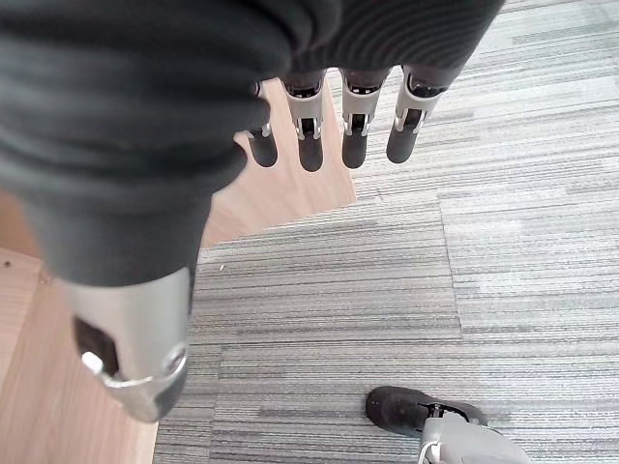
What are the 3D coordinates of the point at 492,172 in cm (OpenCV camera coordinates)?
(42.0, -15.8, 65.1)

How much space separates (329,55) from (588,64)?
102.2cm

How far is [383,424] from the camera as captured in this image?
1.614ft

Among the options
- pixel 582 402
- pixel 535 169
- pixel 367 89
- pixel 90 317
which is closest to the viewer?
pixel 90 317

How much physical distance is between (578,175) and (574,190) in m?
0.04

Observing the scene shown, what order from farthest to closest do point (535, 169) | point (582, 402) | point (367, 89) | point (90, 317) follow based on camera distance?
1. point (535, 169)
2. point (582, 402)
3. point (367, 89)
4. point (90, 317)

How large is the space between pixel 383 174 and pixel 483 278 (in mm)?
311

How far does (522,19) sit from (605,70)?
29.2cm

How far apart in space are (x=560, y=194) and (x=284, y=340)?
0.61 m

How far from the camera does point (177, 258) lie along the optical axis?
2.53 inches

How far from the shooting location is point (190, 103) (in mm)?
52

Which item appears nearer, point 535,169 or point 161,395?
point 161,395

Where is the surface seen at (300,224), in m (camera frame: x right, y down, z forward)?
(0.013, -0.053, 0.722)

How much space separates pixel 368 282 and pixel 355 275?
0.03 metres

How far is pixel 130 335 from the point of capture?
0.216 ft

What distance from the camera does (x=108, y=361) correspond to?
0.07 meters

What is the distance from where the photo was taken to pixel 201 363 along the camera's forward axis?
2.075ft

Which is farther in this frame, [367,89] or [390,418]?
[390,418]

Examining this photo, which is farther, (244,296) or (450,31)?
(244,296)

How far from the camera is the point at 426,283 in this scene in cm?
58.4

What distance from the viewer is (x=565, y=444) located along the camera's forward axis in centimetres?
45.5

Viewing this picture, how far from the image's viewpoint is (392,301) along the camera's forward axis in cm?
58.5

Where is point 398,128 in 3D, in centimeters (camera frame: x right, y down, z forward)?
(5.3, -6.0, 15.5)
